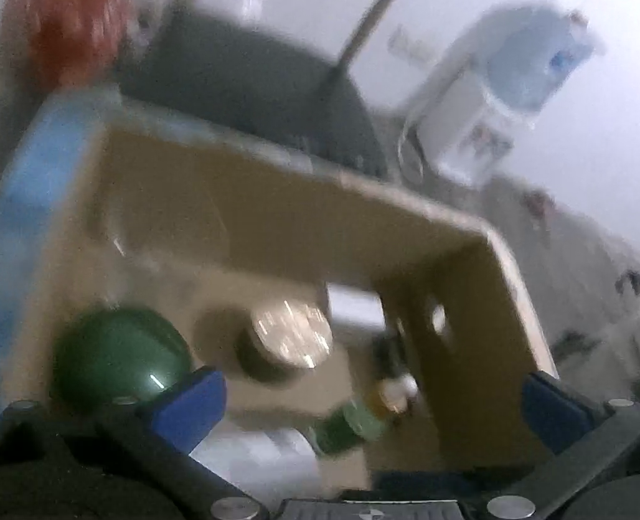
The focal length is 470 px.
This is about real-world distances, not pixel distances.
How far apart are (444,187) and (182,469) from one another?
1.604m

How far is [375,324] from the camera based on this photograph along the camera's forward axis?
342mm

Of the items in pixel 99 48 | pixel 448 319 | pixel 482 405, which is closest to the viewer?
pixel 482 405

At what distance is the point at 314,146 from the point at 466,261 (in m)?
0.320

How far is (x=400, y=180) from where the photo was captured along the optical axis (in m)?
1.473

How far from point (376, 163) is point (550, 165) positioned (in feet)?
4.908

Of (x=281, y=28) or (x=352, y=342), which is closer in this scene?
(x=352, y=342)

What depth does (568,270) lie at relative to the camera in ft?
5.559

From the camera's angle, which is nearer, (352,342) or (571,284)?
(352,342)

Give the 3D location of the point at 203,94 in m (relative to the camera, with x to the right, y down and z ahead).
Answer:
(-0.160, -0.220, 0.586)

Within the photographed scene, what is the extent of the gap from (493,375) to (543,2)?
148.7 cm

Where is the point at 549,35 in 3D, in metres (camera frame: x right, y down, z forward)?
(0.715, -0.731, 1.238)

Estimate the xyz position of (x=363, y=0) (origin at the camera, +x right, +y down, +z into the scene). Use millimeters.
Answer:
(123, -861, 1373)

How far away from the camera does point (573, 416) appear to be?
0.095 meters

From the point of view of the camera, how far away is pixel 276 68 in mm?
722

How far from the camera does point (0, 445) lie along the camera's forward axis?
7.1cm

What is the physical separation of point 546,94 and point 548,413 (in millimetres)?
1570

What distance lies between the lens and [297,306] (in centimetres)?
32.3

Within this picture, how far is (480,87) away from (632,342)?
42.98 inches

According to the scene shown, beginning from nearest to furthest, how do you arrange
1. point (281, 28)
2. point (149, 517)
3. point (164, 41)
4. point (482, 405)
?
point (149, 517) < point (482, 405) < point (164, 41) < point (281, 28)

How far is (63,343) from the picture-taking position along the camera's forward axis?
23.0 cm

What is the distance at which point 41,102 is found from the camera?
3.145 ft
